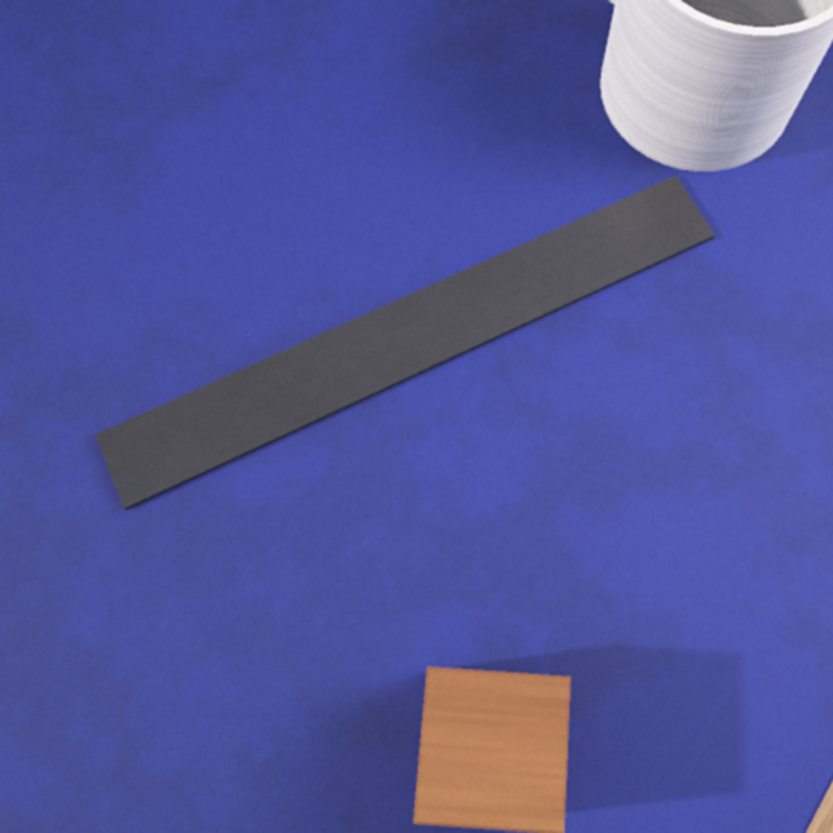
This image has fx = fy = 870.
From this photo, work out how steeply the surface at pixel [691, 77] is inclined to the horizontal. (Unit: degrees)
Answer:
90°
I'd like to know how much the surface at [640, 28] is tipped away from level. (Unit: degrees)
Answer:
90°
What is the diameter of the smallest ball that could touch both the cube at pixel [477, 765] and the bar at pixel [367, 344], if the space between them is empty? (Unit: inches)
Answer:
4.1 inches
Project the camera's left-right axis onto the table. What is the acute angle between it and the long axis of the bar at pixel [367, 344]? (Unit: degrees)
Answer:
25°
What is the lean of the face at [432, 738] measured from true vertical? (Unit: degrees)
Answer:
90°
